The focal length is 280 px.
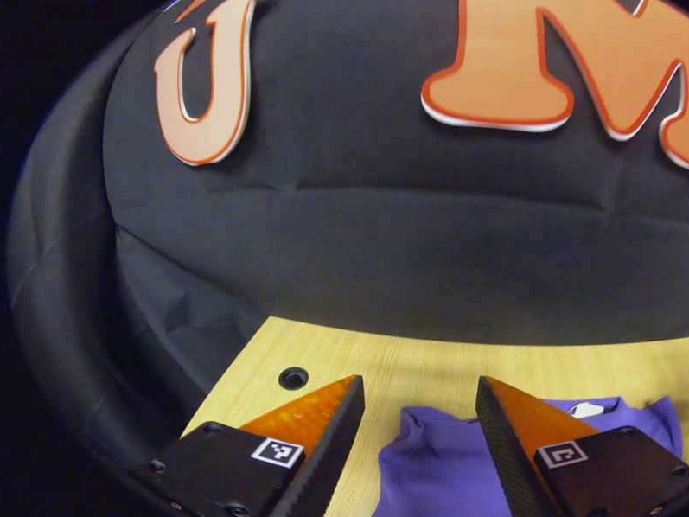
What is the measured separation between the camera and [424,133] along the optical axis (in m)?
0.220

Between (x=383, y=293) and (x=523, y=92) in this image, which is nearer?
(x=523, y=92)

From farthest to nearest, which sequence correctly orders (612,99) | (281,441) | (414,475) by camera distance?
1. (414,475)
2. (612,99)
3. (281,441)

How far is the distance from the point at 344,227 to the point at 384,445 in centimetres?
34.2

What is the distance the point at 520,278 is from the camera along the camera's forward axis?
286mm

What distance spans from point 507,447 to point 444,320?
0.357 m

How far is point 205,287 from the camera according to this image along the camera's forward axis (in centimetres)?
63.8

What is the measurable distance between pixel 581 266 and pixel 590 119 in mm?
197

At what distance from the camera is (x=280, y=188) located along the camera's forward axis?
1.116ft

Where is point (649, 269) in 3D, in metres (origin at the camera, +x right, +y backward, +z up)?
(0.366, -0.181, -0.012)

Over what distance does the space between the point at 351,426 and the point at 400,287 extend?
0.937 feet

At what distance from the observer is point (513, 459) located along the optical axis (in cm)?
5.6

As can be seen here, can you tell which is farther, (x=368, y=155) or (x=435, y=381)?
(x=435, y=381)

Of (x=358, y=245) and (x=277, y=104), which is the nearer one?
(x=277, y=104)

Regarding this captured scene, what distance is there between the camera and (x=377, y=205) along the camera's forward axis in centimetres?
29.8

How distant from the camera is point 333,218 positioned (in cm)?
33.8

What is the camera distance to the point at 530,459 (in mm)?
49

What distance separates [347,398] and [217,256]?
485 mm

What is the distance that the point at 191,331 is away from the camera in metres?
0.660

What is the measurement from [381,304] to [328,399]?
0.319m

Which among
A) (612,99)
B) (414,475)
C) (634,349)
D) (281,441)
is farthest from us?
(634,349)

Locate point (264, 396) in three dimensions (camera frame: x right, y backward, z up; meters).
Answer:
(-0.155, -0.417, -0.264)

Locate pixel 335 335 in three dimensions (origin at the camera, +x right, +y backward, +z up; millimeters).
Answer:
(-23, -538, -172)
